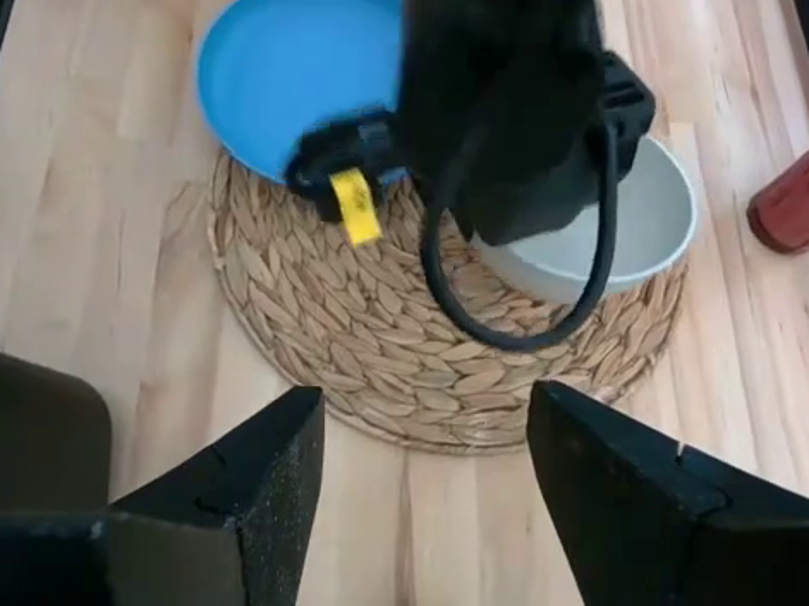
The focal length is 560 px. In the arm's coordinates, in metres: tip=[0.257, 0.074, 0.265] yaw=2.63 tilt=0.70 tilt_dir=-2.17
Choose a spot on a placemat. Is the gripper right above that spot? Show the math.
Placemat: pixel (347, 325)
Going straight down, the gripper lands at: (365, 470)
Error right in the image ≈ -0.014 m
Error up in the image ≈ 0.098 m
Image right, in the arm's axes = (cos(yaw), sin(yaw)) = (cos(2.63), sin(2.63)) = (-0.872, 0.490)
Image up, in the arm's axes = (-sin(yaw), cos(yaw)) = (-0.490, -0.872)
Move = error right × image right + error up × image up = -0.014 × (-0.872, 0.490) + 0.098 × (-0.490, -0.872) = (-0.036, -0.092) m
Target = tip + move = (0.257, 0.074) + (-0.036, -0.092) = (0.221, -0.018) m
Distance to move = √((-0.036)² + (-0.092)²) = 0.099 m
Lined up (within 0.02 m)? 0.099 ≥ 0.02, so no
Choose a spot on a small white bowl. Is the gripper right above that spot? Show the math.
Small white bowl: pixel (565, 254)
Going straight down, the gripper lands at: (365, 470)
Error right in the image ≈ 0.130 m
Error up in the image ≈ 0.135 m
Image right, in the arm's axes = (cos(yaw), sin(yaw)) = (cos(2.63), sin(2.63)) = (-0.872, 0.490)
Image up, in the arm's axes = (-sin(yaw), cos(yaw)) = (-0.490, -0.872)
Move = error right × image right + error up × image up = 0.130 × (-0.872, 0.490) + 0.135 × (-0.490, -0.872) = (-0.180, -0.054) m
Target = tip + move = (0.257, 0.074) + (-0.180, -0.054) = (0.077, 0.020) m
Distance to move = √((-0.180)² + (-0.054)²) = 0.188 m
Lined up (within 0.02 m)? 0.188 ≥ 0.02, so no
